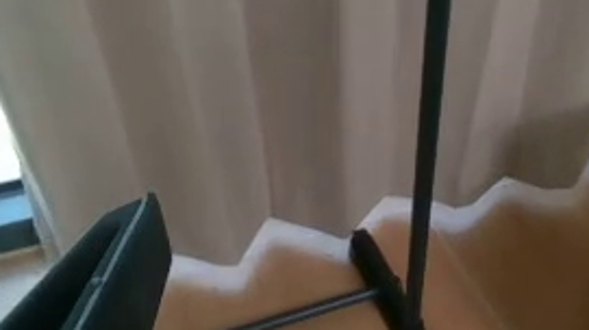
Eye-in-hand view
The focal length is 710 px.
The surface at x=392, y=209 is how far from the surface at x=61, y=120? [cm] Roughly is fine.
55 centimeters.
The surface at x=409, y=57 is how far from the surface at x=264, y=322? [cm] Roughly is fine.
43 centimeters.
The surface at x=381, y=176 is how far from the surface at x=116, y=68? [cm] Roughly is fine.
44 centimeters.
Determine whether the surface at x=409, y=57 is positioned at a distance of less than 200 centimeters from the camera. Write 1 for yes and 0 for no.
1
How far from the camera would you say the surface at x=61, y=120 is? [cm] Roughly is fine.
88 centimeters.
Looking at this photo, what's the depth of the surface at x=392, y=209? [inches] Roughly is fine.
47 inches.
